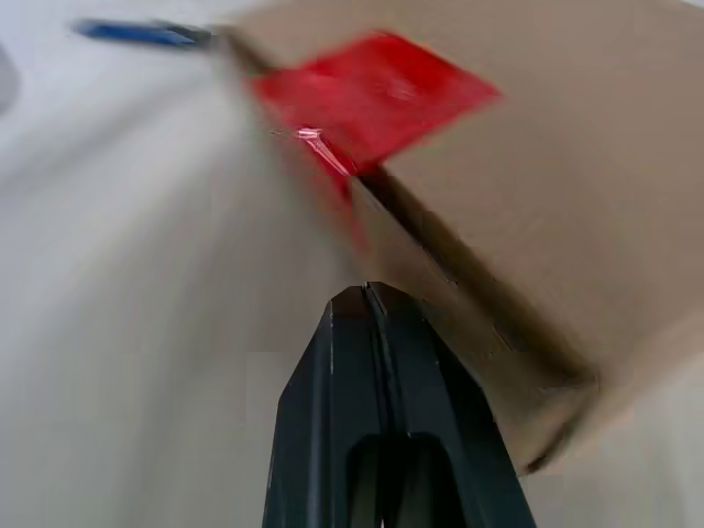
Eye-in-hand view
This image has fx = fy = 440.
distant one of point (386, 139), point (408, 382):
point (386, 139)
less depth (point (560, 274) vs point (364, 222)):
point (560, 274)
measured distance point (364, 222) to the red tape located at (374, 94) (mm):
30
distance point (338, 169) to point (560, 274) (mm):
46
the red tape located at (374, 94) distance from viewpoint (mm):
98
point (465, 224) distance from lens (mm):
74
